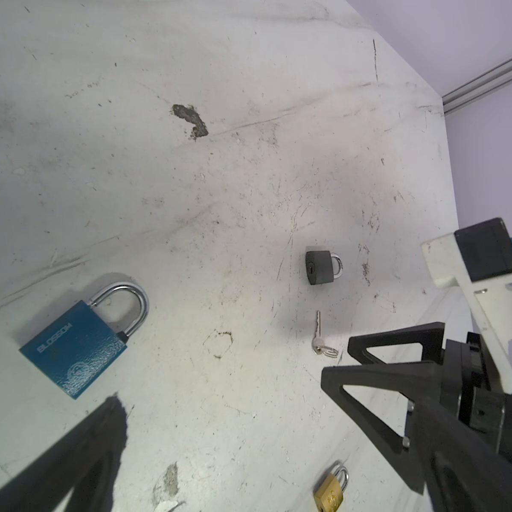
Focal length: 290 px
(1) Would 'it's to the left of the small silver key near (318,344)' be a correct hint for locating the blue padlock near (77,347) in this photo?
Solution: Yes
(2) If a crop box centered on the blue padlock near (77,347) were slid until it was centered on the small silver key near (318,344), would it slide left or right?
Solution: Right
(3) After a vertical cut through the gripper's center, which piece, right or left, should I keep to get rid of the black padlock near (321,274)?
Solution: Left
